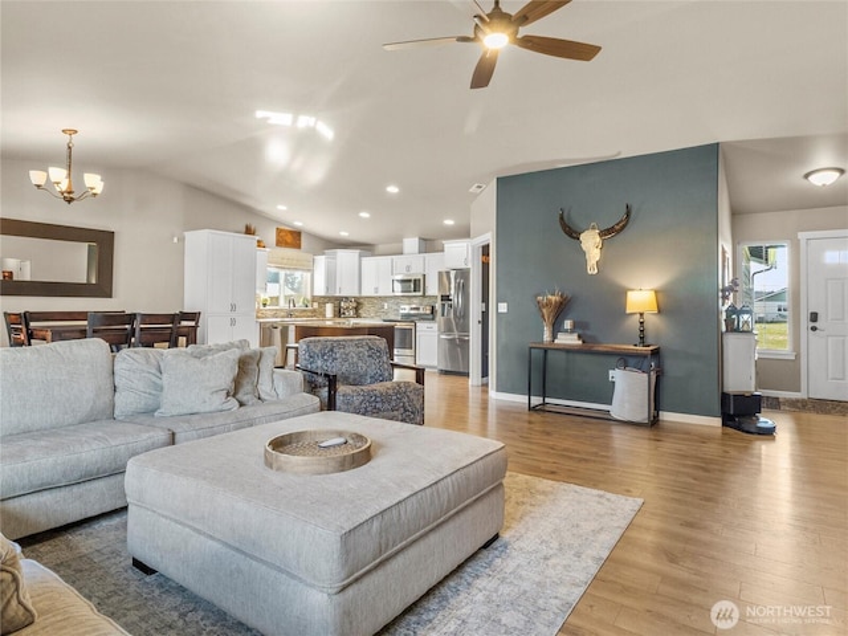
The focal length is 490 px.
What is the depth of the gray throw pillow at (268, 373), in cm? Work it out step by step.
Edges: (266, 347), (267, 401)
Actual size ≈ 38.0 cm
Apparent size = √((267 - 266)² + (401 - 347)²) = 54 px
Depth = focal length × actual size / apparent size = 490 × 38.0 / 54 = 344.8 cm
